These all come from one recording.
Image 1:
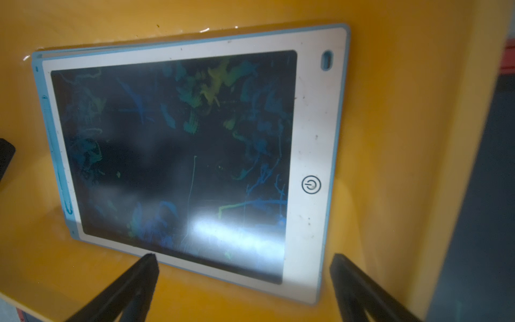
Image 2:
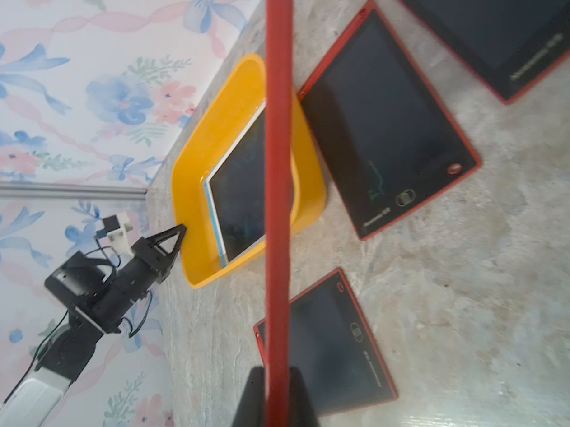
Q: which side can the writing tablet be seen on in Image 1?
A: Left
